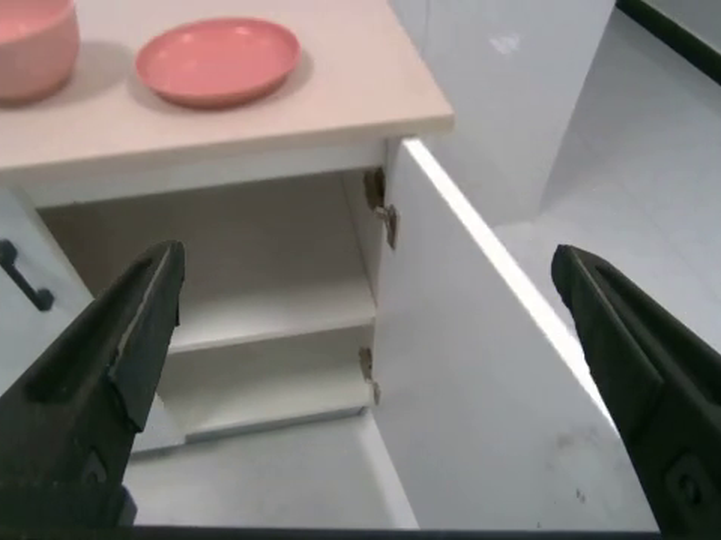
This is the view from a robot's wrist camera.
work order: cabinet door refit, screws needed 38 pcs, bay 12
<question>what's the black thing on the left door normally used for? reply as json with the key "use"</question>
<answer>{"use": "pulling the door open or closed"}</answer>
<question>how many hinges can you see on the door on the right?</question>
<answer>there are two hinges on it.</answer>
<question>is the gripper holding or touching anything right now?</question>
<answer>no, nothing</answer>
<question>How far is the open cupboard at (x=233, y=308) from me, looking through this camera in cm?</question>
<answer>About 76.4 cm.</answer>
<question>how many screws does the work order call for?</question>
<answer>38 pcs</answer>
